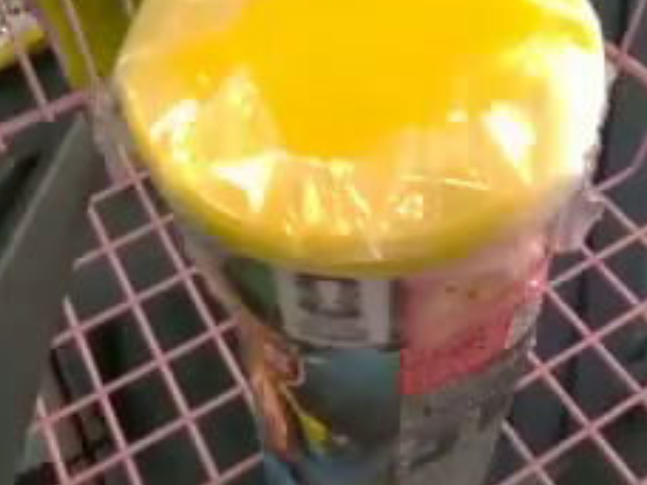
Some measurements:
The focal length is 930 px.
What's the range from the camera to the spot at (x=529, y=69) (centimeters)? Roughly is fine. 14 cm.
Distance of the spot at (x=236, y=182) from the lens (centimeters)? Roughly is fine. 13 cm.
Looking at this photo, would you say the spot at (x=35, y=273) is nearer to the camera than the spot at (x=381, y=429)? Yep.
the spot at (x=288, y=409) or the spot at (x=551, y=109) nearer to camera The spot at (x=551, y=109).
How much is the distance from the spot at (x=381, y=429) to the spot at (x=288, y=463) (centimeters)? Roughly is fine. 5 cm.
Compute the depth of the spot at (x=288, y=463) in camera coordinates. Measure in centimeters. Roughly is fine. 23 cm.
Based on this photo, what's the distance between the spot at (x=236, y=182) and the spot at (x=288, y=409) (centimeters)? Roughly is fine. 7 cm.
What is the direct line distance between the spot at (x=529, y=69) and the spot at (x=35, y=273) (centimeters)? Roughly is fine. 8 cm.
